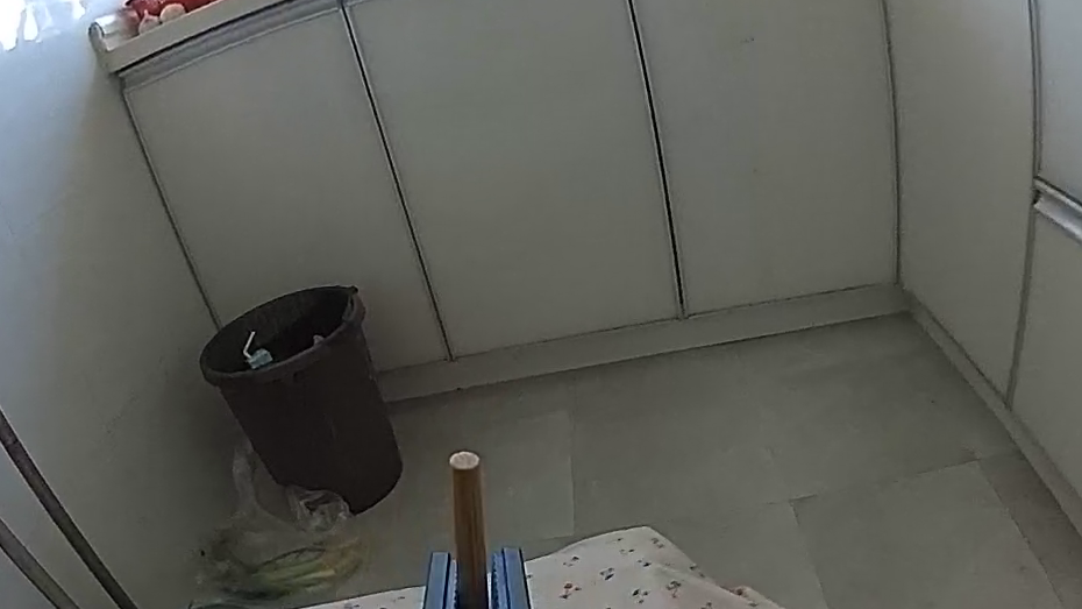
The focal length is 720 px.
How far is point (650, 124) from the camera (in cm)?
99.6
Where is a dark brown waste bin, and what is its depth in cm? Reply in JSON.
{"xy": [311, 411], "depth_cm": 98.4}
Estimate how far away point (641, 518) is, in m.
0.95
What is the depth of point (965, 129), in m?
0.74
